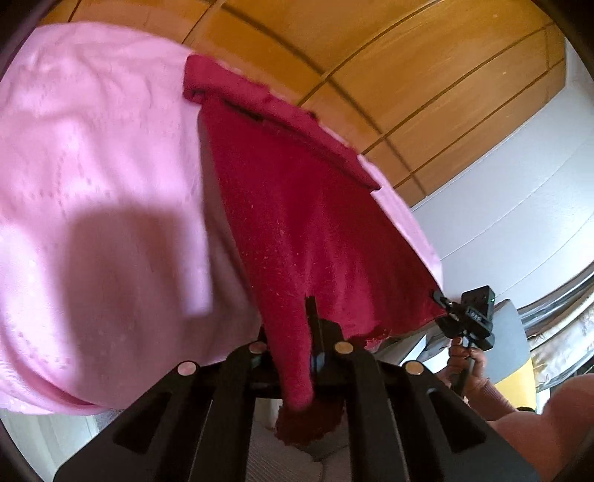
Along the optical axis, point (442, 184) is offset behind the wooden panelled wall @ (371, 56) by 72.4 centimetres.
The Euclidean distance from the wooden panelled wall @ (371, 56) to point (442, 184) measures 102.4 centimetres.
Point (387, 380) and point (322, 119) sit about 76.7 centimetres from each other.
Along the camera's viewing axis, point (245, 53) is 41.6 centimetres out.
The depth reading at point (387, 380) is 7.2 centimetres.
